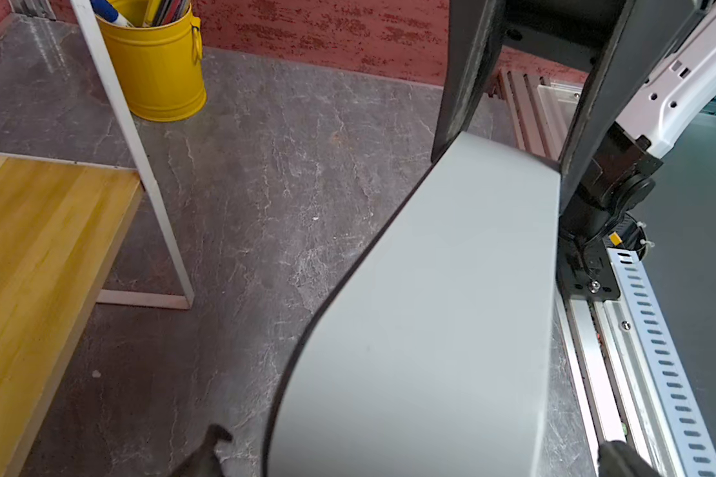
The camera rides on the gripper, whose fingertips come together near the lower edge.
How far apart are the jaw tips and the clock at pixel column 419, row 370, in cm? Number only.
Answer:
3.7
